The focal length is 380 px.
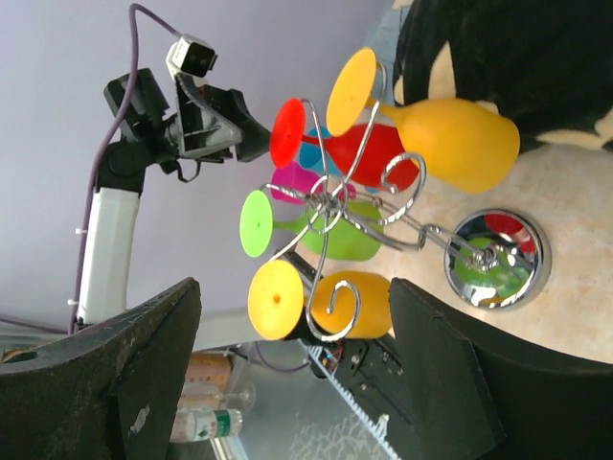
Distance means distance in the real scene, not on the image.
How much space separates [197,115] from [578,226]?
48.2cm

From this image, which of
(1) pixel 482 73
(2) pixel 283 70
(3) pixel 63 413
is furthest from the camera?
(2) pixel 283 70

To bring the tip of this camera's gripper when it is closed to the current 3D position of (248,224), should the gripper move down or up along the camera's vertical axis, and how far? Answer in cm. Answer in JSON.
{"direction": "up", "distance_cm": 3.0}

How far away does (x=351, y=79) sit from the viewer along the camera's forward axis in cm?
32.9

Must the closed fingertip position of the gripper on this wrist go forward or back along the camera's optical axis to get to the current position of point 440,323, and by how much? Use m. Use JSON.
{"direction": "back", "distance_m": 0.052}

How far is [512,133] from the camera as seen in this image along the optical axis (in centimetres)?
34.7

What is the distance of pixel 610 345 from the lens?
411 millimetres

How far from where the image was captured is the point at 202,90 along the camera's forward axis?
0.471m

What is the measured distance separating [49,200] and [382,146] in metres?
0.638

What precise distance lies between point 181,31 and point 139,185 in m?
0.378

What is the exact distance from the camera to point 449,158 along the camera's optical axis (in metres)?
0.337

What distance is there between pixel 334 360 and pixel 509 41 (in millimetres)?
596

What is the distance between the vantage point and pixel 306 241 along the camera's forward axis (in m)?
0.458

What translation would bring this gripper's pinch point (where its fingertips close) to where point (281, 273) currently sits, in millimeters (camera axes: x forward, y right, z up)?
(209, -20, -18)

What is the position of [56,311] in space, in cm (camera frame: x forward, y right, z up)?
(78.3, -52.6, -16.6)

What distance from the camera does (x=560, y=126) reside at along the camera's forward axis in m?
0.389

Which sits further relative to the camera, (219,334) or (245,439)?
(245,439)

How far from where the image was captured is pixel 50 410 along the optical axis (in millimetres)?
58

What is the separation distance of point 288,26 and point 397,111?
1.893 ft

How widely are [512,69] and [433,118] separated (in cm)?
14.4

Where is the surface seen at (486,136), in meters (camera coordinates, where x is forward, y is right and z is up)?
(0.334, 0.161, 0.086)

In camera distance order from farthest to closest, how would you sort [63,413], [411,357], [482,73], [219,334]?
[219,334], [482,73], [411,357], [63,413]

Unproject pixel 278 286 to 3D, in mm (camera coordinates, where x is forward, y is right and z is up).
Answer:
(361, -27, -51)

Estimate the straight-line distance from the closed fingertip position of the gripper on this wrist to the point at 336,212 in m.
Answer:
0.200

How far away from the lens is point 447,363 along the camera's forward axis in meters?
0.092

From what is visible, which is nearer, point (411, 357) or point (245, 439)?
point (411, 357)

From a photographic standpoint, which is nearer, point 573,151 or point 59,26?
point 573,151
